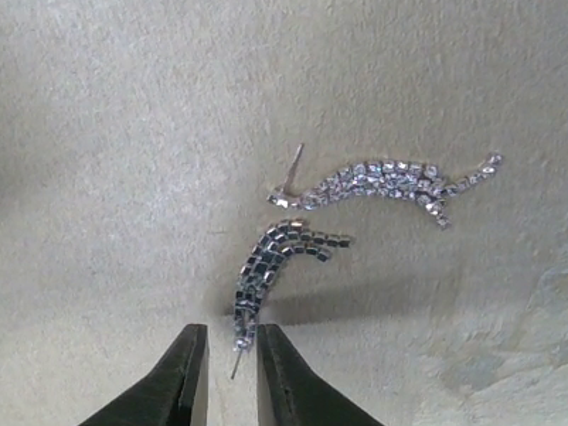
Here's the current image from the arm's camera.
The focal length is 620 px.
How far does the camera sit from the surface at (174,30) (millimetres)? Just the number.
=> 124
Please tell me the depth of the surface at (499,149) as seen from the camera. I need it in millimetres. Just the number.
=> 130
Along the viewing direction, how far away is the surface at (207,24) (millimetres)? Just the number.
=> 123
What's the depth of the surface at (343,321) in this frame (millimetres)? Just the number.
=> 154
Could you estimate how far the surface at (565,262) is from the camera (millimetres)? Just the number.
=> 140
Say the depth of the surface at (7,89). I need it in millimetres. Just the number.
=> 133
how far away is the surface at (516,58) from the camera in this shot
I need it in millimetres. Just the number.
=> 122
